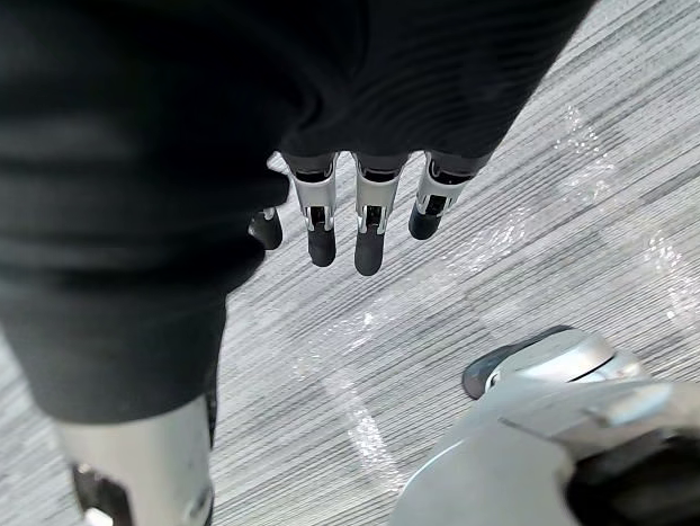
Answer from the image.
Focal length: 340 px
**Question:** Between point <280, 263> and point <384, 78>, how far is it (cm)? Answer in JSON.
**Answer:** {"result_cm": 57.0}

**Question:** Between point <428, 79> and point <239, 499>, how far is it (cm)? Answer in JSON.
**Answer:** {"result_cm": 74.9}

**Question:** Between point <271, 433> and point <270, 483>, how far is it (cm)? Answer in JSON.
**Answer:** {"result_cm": 9.0}

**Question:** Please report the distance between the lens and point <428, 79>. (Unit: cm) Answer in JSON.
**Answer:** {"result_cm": 6.5}

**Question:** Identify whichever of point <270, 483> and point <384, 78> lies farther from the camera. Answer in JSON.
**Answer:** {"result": "point <270, 483>"}

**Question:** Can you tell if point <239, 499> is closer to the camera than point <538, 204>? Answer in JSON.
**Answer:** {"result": false}

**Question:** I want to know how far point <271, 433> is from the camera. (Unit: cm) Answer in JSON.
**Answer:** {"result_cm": 59.0}

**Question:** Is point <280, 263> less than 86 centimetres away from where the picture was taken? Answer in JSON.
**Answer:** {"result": true}

